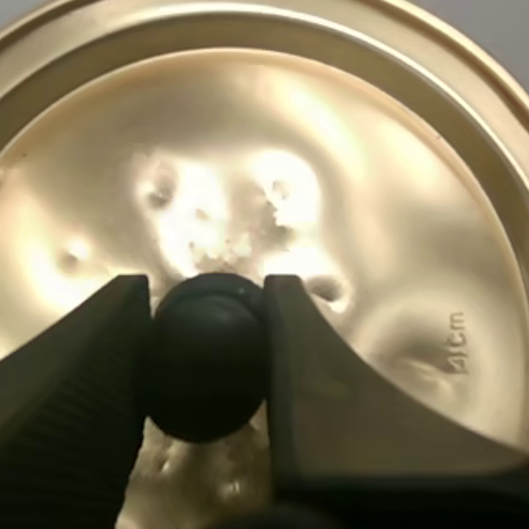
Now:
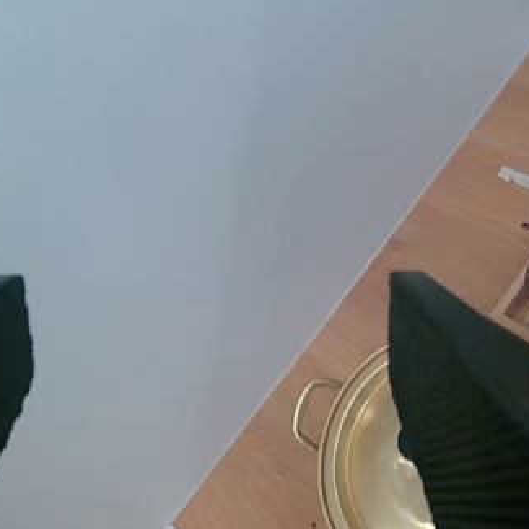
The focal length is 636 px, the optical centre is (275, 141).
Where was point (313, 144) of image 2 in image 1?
hidden
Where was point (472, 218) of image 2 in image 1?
hidden
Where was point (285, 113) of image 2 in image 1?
hidden
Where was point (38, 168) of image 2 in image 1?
hidden
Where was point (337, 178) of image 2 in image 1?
hidden
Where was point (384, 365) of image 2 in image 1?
hidden
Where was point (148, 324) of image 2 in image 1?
hidden
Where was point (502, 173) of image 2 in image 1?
out of view
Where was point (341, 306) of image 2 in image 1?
hidden
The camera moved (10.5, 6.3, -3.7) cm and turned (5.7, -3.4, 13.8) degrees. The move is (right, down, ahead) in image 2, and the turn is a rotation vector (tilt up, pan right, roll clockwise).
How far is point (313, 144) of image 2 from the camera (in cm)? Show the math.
Same point in image 1: hidden, so can't triangulate
Estimated depth ≈ 54.1 cm
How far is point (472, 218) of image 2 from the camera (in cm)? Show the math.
Same point in image 1: hidden, so can't triangulate
Estimated depth ≈ 58.5 cm
